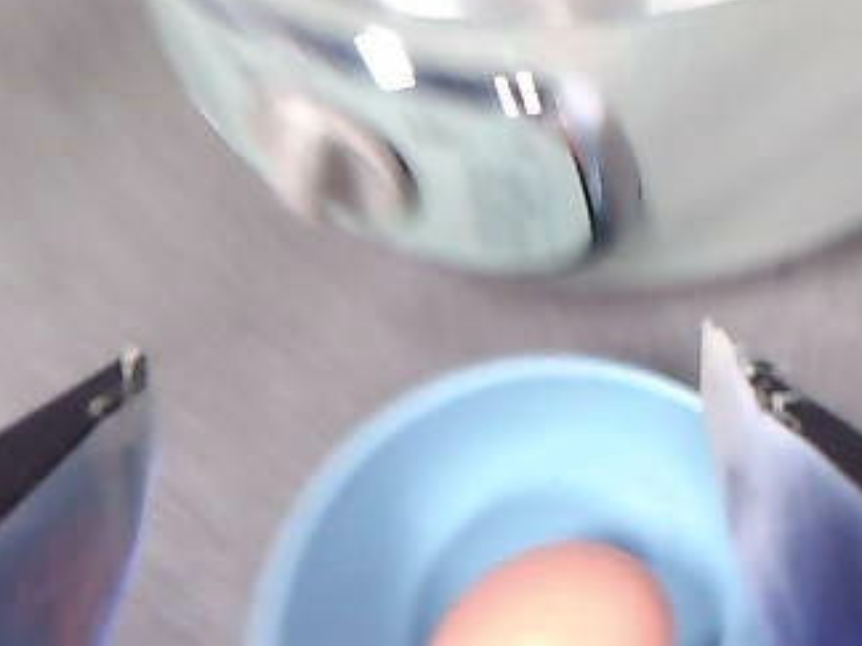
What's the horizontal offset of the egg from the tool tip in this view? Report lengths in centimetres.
right 2.6
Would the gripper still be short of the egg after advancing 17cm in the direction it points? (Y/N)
N.
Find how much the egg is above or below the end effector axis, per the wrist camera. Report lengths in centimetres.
down 11.1
